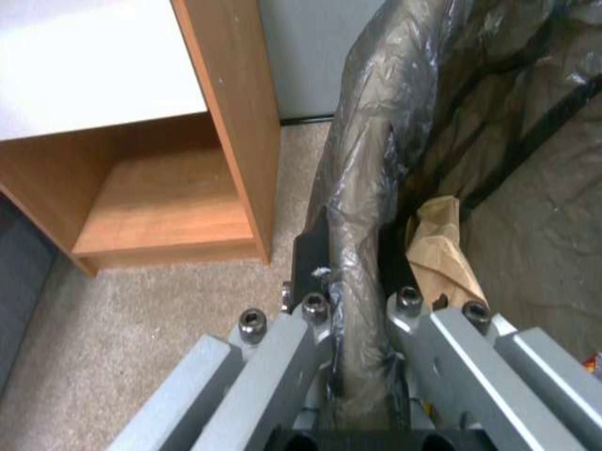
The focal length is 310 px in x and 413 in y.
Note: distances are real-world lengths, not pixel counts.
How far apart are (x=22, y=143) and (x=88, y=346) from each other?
0.278m

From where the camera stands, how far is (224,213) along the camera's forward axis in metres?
0.562

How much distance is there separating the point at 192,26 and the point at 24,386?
570 mm

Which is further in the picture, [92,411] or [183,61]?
[92,411]

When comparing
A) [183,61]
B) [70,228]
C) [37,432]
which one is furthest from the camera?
[70,228]

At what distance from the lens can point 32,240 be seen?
0.592 meters

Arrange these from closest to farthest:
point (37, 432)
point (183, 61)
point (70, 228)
point (183, 61) < point (37, 432) < point (70, 228)

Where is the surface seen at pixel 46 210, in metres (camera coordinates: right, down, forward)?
(-0.444, -0.021, 0.524)

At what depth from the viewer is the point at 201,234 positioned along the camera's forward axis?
0.546 meters

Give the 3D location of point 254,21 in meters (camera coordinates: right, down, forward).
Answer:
(-0.085, -0.285, 0.565)

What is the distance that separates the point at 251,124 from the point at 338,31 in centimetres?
26.1

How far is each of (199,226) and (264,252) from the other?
0.126 meters

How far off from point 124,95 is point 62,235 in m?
0.328

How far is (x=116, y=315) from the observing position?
0.571m

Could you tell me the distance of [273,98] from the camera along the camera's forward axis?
0.687m

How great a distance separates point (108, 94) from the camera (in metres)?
0.358

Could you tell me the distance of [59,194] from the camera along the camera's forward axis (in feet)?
1.805

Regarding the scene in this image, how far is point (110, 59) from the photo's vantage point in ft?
1.087

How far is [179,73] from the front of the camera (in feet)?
1.111

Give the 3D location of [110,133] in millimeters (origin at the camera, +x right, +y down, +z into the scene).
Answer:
(-426, -155, 677)

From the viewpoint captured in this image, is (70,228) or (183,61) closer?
(183,61)

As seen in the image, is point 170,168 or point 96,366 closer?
point 96,366

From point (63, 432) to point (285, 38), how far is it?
0.664 m
